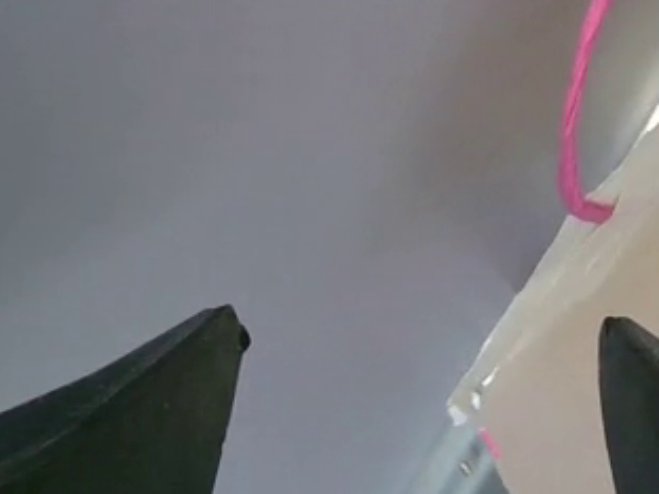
how far away is the surface at (81, 338) from the camera in this shot
A rough figure will do.

Approx. 18 cm

So is the surface at (600, 241) further from the camera than 40 cm, would you say? Yes or no?

No

Could you estimate how far the surface at (482, 146) is from the camera? A rough figure will do.

Approx. 28 cm

What's the range from the camera to the surface at (184, 262)? A rough figure will do.

Approx. 19 cm

Distance of the surface at (609, 201) from the lens? A rough figure will do.

Approx. 18 cm

Let me know the depth of the surface at (615, 400). A rough figure will do.

Approx. 13 cm

